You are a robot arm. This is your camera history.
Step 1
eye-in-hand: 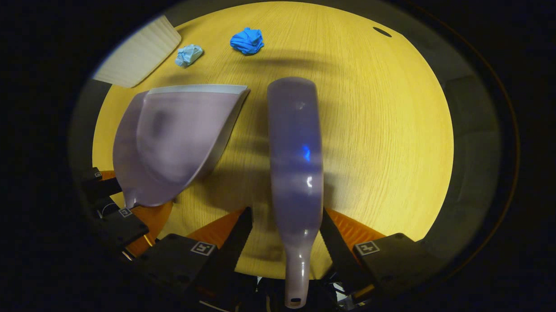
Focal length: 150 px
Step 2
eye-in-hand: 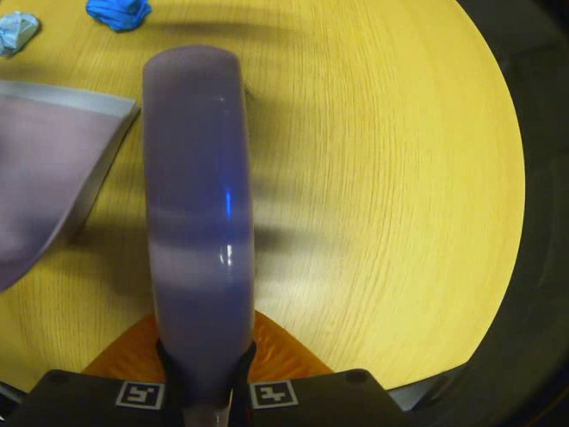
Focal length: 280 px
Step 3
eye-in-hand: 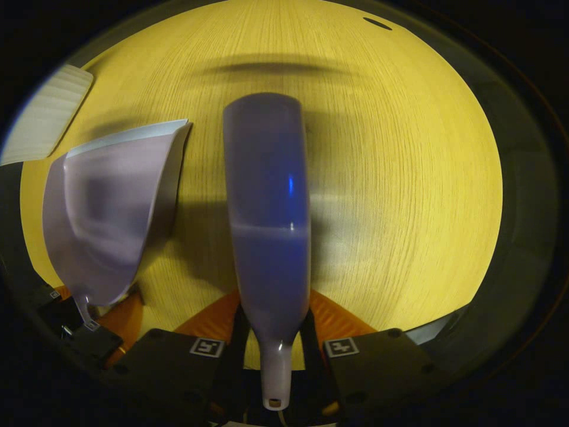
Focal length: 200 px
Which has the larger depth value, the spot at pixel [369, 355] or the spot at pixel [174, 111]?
The spot at pixel [174, 111].
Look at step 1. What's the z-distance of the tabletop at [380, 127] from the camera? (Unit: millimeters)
123 mm.
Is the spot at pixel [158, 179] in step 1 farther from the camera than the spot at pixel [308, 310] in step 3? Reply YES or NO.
YES.
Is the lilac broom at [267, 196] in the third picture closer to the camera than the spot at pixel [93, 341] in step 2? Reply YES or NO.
YES.
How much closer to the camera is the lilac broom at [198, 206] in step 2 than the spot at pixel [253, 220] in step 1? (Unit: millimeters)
57 mm.
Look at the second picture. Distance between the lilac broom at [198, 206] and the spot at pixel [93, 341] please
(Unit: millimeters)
132 mm.
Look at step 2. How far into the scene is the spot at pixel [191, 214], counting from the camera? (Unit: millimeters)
80 mm.
